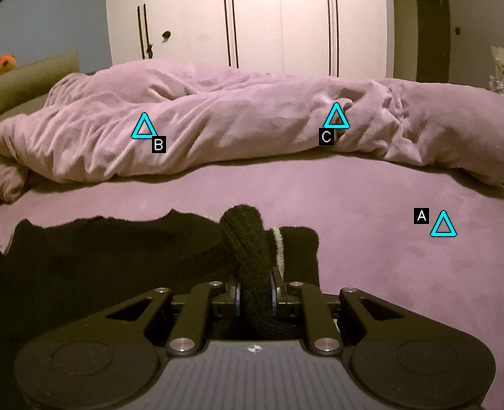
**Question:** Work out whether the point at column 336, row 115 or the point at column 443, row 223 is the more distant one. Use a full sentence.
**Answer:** Of the pair the point at column 336, row 115 and the point at column 443, row 223, the one farther out is the point at column 336, row 115.

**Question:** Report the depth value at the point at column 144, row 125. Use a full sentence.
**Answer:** The camera's distance to the point at column 144, row 125 comes out to 46 centimetres.

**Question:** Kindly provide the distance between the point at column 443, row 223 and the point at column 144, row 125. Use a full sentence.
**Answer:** From the point at column 443, row 223 to the point at column 144, row 125 it is 56 centimetres.

